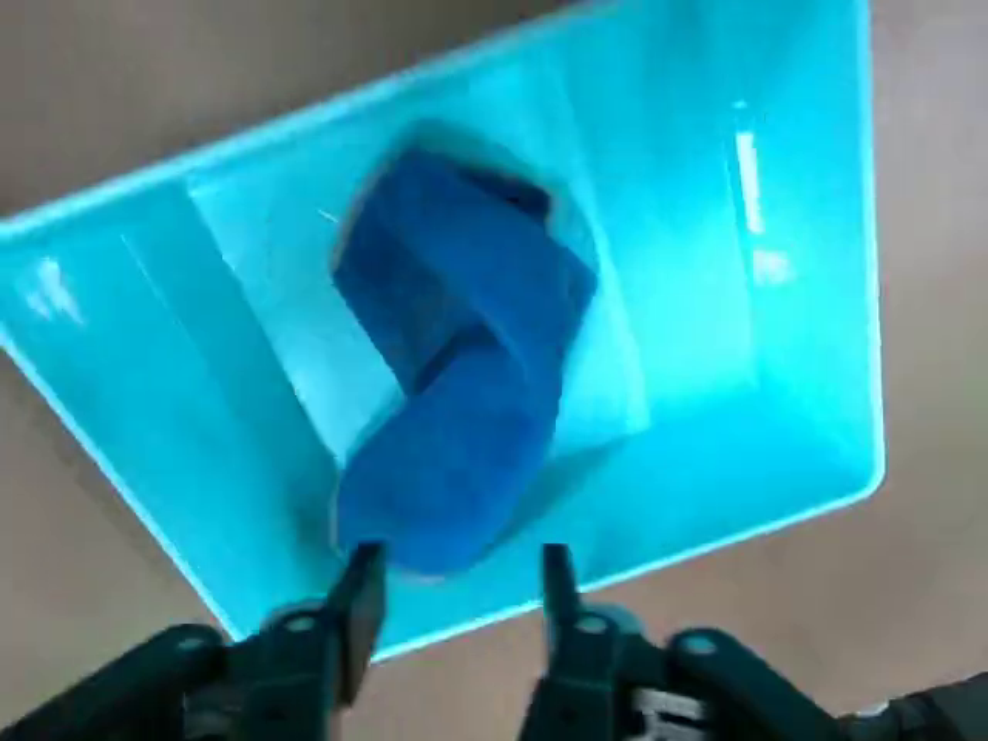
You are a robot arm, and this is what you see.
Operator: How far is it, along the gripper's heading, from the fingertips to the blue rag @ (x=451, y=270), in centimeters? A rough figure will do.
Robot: I'd say 14 cm.
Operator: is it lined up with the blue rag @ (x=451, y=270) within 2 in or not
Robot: no
